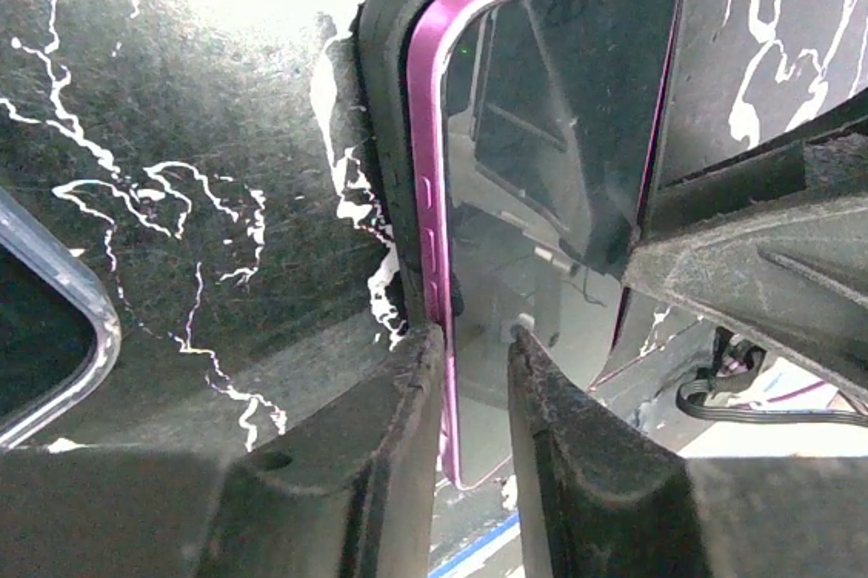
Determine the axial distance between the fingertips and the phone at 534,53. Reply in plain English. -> About 2.7 cm, forward only.
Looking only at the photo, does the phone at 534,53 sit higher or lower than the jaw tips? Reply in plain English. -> In the photo, the phone at 534,53 appears higher than the jaw tips.
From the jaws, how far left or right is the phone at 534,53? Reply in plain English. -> 1.2 cm right.
